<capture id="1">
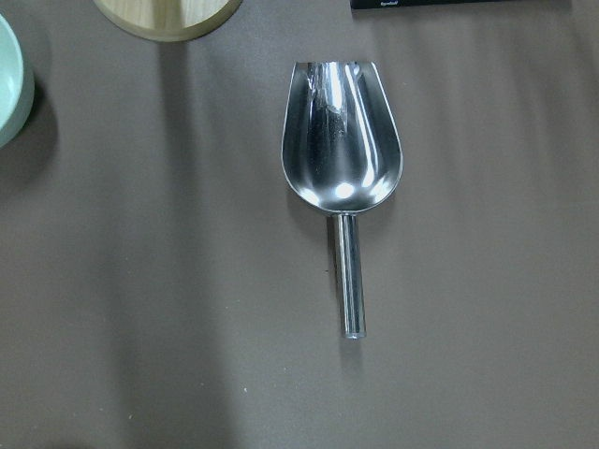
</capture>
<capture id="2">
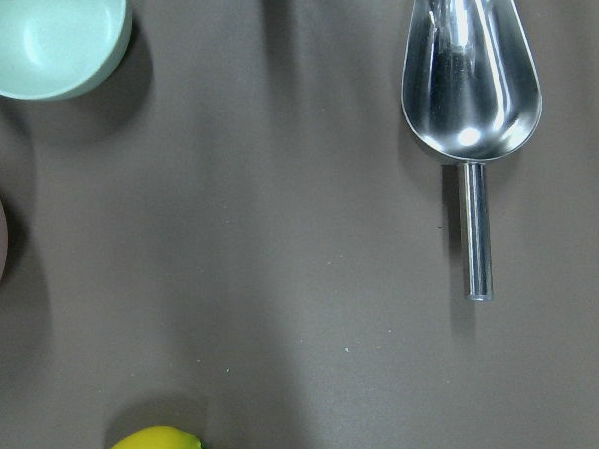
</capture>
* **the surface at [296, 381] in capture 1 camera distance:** 36.7 centimeters
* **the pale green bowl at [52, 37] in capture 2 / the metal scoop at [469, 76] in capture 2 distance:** 32.6 centimeters
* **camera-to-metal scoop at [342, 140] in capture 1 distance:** 35.9 centimeters
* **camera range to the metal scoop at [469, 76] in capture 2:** 33.4 centimeters
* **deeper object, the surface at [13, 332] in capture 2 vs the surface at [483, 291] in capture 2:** the surface at [13, 332] in capture 2
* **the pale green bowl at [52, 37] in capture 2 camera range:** 36.7 centimeters
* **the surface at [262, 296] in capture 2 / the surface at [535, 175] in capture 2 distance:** 23.3 centimeters
